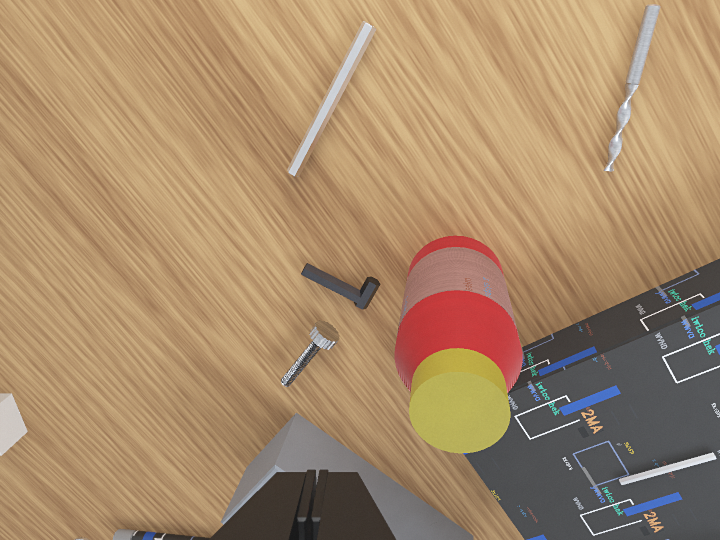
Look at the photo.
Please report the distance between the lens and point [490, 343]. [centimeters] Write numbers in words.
Seventeen centimetres
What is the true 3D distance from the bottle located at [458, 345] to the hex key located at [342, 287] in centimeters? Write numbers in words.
Ten centimetres
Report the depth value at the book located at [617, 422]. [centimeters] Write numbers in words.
Twenty-three centimetres
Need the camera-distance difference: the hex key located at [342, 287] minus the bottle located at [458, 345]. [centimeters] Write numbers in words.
Nine centimetres
